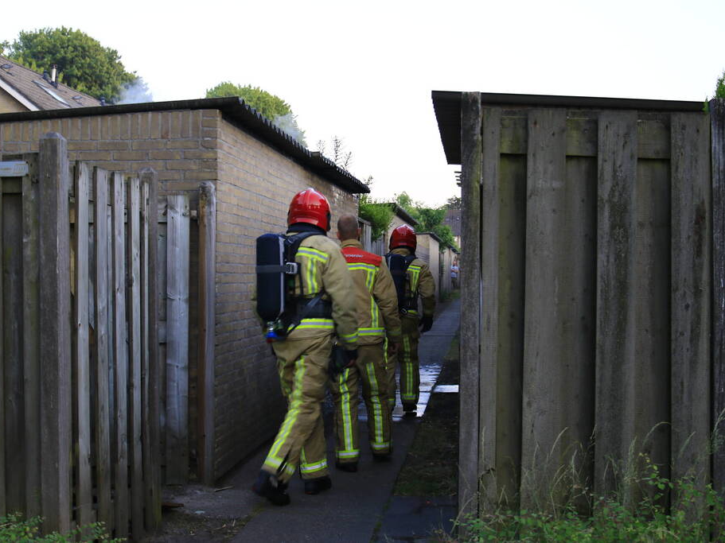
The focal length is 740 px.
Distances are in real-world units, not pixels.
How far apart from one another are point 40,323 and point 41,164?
76cm

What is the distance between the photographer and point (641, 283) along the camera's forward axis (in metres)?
3.30

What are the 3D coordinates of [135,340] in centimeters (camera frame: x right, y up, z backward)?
(-133, -41, -432)

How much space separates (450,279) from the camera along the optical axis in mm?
36428

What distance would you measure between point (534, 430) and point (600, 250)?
33.2 inches

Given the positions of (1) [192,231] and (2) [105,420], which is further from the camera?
(1) [192,231]

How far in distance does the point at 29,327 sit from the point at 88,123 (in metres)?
2.81

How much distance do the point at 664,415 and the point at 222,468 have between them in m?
3.57

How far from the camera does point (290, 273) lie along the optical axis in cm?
508

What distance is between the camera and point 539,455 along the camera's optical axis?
3300 millimetres

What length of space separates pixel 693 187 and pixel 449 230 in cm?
3792

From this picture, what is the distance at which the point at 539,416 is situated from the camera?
3296mm

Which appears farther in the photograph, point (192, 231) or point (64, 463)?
point (192, 231)

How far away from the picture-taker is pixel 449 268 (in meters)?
36.8

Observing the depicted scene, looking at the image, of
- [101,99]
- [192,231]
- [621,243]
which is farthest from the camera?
[101,99]

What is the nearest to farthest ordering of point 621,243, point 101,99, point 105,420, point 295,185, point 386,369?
point 621,243 < point 105,420 < point 386,369 < point 295,185 < point 101,99

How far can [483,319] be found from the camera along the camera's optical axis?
3268 millimetres

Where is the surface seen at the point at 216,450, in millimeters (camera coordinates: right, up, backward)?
(-1118, -1375, -5672)

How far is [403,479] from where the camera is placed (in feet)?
18.8

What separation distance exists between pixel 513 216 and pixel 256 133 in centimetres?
383

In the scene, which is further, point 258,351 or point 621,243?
point 258,351

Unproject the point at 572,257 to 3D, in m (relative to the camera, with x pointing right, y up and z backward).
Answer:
(0.93, 0.06, -3.29)

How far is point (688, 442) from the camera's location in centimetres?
330
